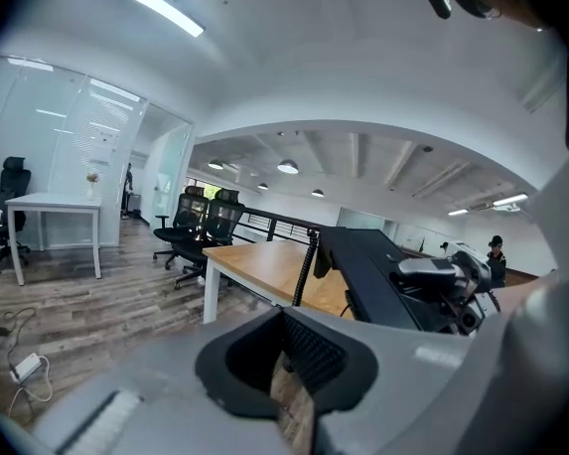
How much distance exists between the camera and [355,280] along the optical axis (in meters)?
0.159

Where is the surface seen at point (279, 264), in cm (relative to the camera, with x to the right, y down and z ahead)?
(-2.3, 17.8, 69.9)

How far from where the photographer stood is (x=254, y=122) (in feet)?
5.886

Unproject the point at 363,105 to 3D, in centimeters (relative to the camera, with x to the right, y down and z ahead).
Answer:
(83.8, -126.8, 122.3)

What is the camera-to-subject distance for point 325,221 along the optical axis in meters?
6.043

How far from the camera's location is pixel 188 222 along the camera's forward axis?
6.414 ft

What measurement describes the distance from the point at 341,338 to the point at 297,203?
256.96 inches

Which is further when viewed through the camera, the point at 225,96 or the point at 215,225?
the point at 225,96

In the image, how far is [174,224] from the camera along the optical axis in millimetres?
1914

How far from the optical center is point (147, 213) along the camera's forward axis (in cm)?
304.2

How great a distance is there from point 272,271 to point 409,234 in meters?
6.457

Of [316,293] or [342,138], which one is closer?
[316,293]

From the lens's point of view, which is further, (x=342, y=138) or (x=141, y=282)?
(x=342, y=138)

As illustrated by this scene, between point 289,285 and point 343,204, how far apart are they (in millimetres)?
5927

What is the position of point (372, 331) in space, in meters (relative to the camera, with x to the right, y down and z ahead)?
(0.050, 0.057, 0.067)

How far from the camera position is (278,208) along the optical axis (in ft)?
22.230

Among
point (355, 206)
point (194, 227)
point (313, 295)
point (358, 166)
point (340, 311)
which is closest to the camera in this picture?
point (340, 311)

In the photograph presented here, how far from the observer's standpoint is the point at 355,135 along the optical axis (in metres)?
3.353

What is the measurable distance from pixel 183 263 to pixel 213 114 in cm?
266.4

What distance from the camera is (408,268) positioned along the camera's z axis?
0.477 ft

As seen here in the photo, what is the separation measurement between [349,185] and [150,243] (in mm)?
6496

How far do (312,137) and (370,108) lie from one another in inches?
123.83

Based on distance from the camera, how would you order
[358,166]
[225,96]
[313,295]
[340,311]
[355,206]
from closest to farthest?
[340,311] → [313,295] → [225,96] → [358,166] → [355,206]
